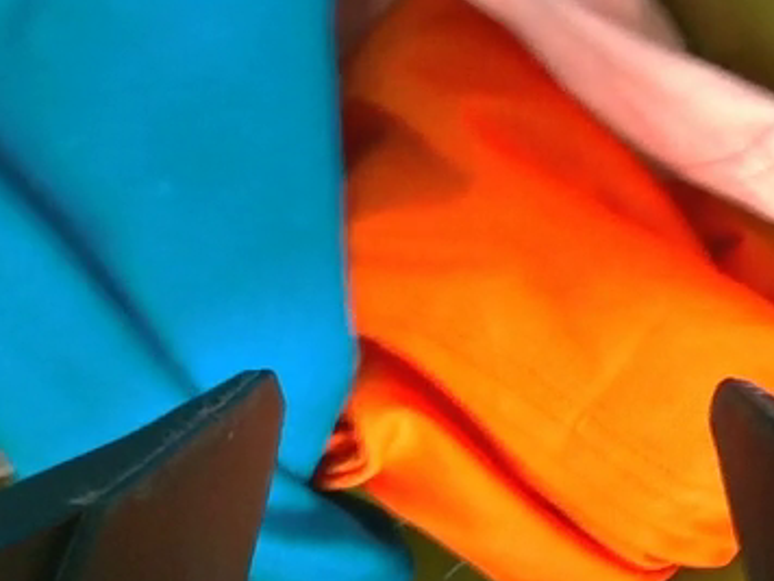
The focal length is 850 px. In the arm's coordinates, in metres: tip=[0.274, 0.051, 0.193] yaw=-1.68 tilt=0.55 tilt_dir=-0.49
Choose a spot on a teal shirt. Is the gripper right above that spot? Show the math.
Teal shirt: at (72, 88)
Where the gripper would land: (453, 306)
Offset right in the picture ≈ -0.073 m
Offset up in the picture ≈ 0.049 m
Picture right, in the arm's axes = (cos(yaw), sin(yaw)) = (cos(-1.68), sin(-1.68)) = (-0.109, -0.994)
Picture up, in the arm's axes = (-sin(yaw), cos(yaw)) = (0.994, -0.109)
Move = offset right × picture right + offset up × picture up = -0.073 × (-0.109, -0.994) + 0.049 × (0.994, -0.109) = (0.057, 0.067) m
Goal = tip + move = (0.274, 0.051) + (0.057, 0.067) = (0.331, 0.118) m
Length of the move = √(0.057² + 0.067²) = 0.088 m
Lined up (within 0.02 m)? 0.088 ≥ 0.02, so no
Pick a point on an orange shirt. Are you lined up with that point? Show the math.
Orange shirt: at (570, 351)
Where the gripper would land: (453, 306)
Offset right in the picture ≈ 0.025 m
Offset up in the picture ≈ -0.009 m
Picture right, in the arm's axes = (cos(yaw), sin(yaw)) = (cos(-1.68), sin(-1.68)) = (-0.109, -0.994)
Picture up, in the arm's axes = (-sin(yaw), cos(yaw)) = (0.994, -0.109)
Move = offset right × picture right + offset up × picture up = 0.025 × (-0.109, -0.994) + (-0.009) × (0.994, -0.109) = (-0.012, -0.024) m
Goal = tip + move = (0.274, 0.051) + (-0.012, -0.024) = (0.262, 0.027) m
Length of the move = √((-0.012)² + (-0.024)²) = 0.027 m
Lined up (within 0.02 m)? 0.027 ≥ 0.02, so no
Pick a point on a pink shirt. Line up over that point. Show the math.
Pink shirt: at (614, 22)
Where the gripper would land: (453, 306)
Offset right in the picture ≈ 0.028 m
Offset up in the picture ≈ 0.062 m
Picture right, in the arm's axes = (cos(yaw), sin(yaw)) = (cos(-1.68), sin(-1.68)) = (-0.109, -0.994)
Picture up, in the arm's axes = (-sin(yaw), cos(yaw)) = (0.994, -0.109)
Move = offset right × picture right + offset up × picture up = 0.028 × (-0.109, -0.994) + 0.062 × (0.994, -0.109) = (0.059, -0.035) m
Goal = tip + move = (0.274, 0.051) + (0.059, -0.035) = (0.333, 0.016) m
Length of the move = √(0.059² + (-0.035)²) = 0.069 m
Lined up before moving (within 0.02 m)? 0.069 ≥ 0.02, so no
